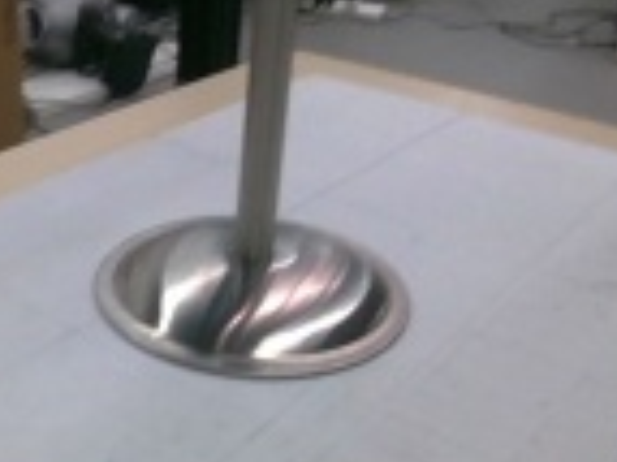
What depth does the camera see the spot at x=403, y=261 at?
49.8 cm, roughly.

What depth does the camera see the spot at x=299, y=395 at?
38.5 cm, roughly.

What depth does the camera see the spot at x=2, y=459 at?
32.5 cm, roughly.

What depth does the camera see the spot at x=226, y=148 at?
61.2 cm, roughly.

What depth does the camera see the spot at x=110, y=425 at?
35.0 cm, roughly.

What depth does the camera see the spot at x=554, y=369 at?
42.3 cm, roughly.

